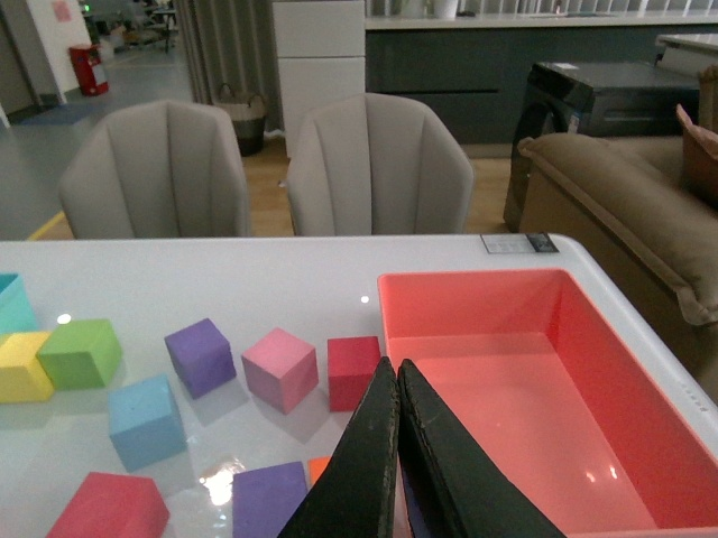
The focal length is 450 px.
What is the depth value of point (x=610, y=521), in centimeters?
Roughly 40.9 cm.
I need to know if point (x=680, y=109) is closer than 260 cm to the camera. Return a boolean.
True
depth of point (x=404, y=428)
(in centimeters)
Roughly 8.5 cm.
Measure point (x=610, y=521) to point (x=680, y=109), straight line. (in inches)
Roughly 51.2 in.
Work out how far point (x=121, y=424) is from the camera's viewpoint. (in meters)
Roughly 0.436 m.
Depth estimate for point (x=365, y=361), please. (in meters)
Roughly 0.503 m.
